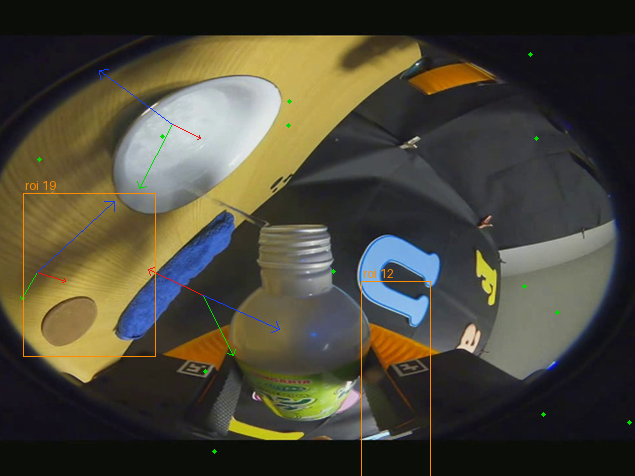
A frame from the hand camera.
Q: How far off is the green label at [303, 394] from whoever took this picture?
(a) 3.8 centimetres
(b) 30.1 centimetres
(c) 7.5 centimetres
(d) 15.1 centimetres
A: (c) 7.5 centimetres
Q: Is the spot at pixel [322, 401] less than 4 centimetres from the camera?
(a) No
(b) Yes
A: (a) No
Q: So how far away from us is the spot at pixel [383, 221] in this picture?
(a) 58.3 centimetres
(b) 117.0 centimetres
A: (a) 58.3 centimetres
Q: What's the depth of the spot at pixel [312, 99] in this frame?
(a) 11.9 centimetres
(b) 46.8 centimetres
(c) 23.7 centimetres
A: (c) 23.7 centimetres
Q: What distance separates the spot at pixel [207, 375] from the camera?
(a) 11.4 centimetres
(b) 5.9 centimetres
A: (b) 5.9 centimetres
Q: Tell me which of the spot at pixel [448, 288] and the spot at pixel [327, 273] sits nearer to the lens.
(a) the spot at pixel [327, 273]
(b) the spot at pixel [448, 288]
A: (a) the spot at pixel [327, 273]
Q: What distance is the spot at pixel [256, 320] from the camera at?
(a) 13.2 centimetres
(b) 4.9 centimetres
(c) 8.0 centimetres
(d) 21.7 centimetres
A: (c) 8.0 centimetres
